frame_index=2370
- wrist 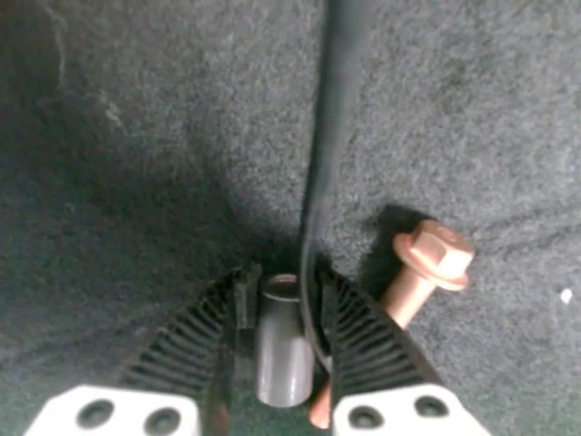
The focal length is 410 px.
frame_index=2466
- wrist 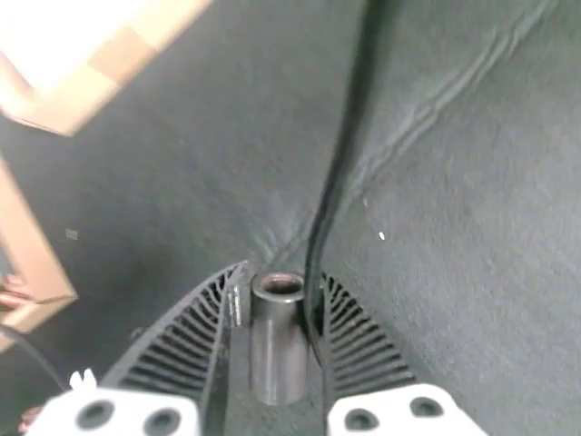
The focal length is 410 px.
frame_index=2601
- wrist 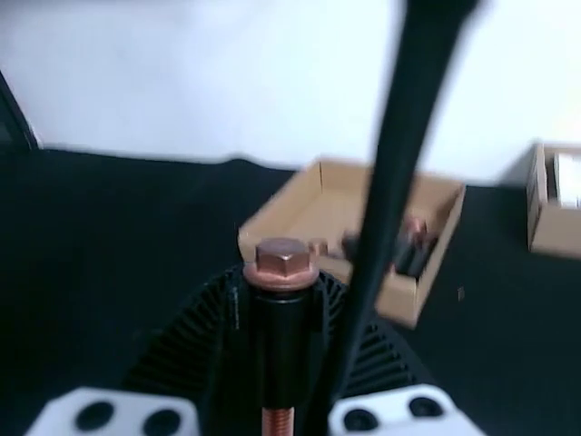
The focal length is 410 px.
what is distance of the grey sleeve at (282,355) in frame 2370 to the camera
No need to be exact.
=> 0.12 m.
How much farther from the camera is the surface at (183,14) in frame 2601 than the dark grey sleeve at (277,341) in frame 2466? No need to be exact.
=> 0.35 m.
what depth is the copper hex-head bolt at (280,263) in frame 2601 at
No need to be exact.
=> 0.11 m.
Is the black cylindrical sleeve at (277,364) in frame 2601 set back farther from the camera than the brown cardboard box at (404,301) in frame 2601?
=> No.
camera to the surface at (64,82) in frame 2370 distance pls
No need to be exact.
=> 0.11 m.
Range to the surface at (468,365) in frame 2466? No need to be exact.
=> 0.27 m.
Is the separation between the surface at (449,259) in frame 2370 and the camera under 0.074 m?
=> No.
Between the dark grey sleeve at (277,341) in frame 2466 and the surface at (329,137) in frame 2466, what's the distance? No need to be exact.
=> 0.20 m.
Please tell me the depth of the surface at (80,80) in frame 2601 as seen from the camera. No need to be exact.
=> 0.58 m.
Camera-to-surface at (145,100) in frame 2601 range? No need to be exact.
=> 0.56 m.
